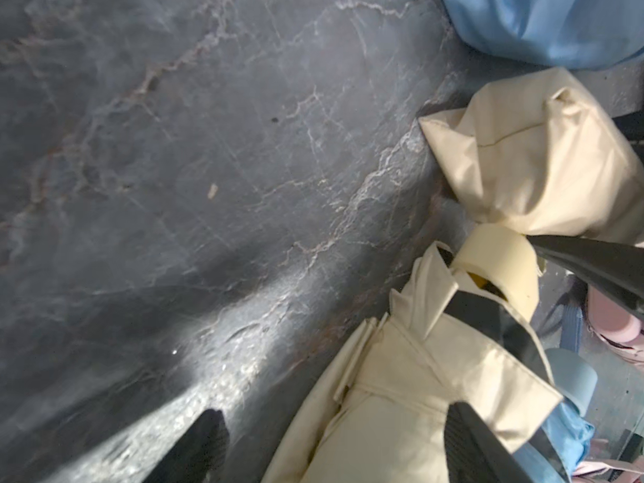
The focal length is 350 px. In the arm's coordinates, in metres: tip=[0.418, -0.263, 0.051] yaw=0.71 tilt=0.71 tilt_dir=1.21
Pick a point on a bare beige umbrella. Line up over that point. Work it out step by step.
Bare beige umbrella: pixel (396, 444)
Spot straight below the gripper: (275, 376)
Gap right in the image ≈ 0.027 m
Gap up in the image ≈ -0.016 m
Image right, in the arm's axes = (cos(yaw), sin(yaw)) = (cos(0.71), sin(0.71)) = (0.758, 0.652)
Image up, in the arm's axes = (-sin(yaw), cos(yaw)) = (-0.652, 0.758)
Move = gap right · image right + gap up · image up = 0.027 · (0.758, 0.652) + (-0.016) · (-0.652, 0.758) = (0.031, 0.005) m
Goal = tip + move = (0.418, -0.263) + (0.031, 0.005) = (0.449, -0.258) m
Distance to move = √(0.031² + 0.005²) = 0.031 m
Lined up before the move (within 0.02 m)? 0.031 ≥ 0.02, so no
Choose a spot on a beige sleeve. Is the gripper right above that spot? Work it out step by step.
Beige sleeve: pixel (533, 160)
Spot straight below the gripper: (275, 376)
Gap right in the image ≈ 0.096 m
Gap up in the image ≈ 0.068 m
Image right, in the arm's axes = (cos(yaw), sin(yaw)) = (cos(0.71), sin(0.71)) = (0.758, 0.652)
Image up, in the arm's axes = (-sin(yaw), cos(yaw)) = (-0.652, 0.758)
Move = gap right · image right + gap up · image up = 0.096 · (0.758, 0.652) + 0.068 · (-0.652, 0.758) = (0.028, 0.114) m
Goal = tip + move = (0.418, -0.263) + (0.028, 0.114) = (0.446, -0.149) m
Distance to move = √(0.028² + 0.114²) = 0.117 m
Lined up (within 0.02 m)? 0.117 ≥ 0.02, so no
